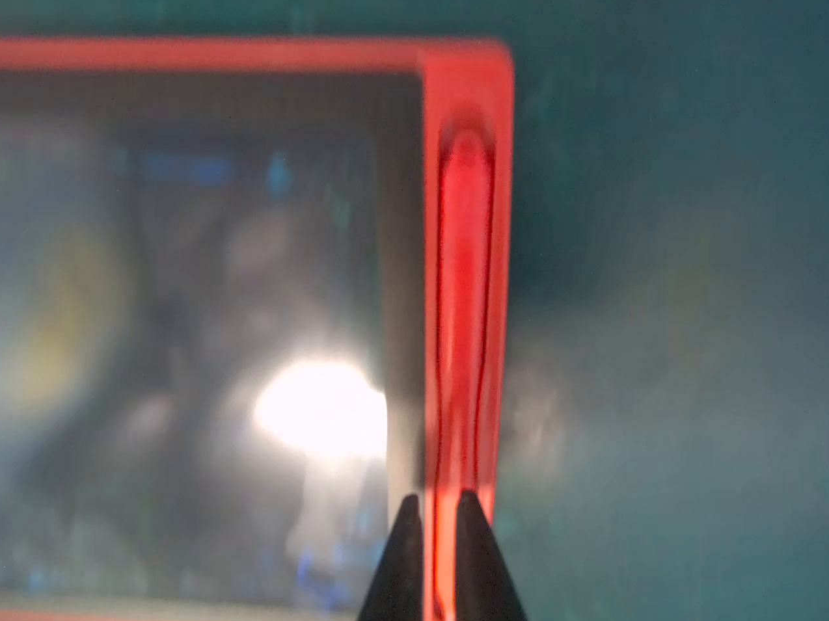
> Sideways adjustment for the writing tablet at (128, 54) (m)? No need to be exact.
left by 0.06
> As the gripper's camera sees it, which way, up or down, to aim at the writing tablet at (128, 54)?
up
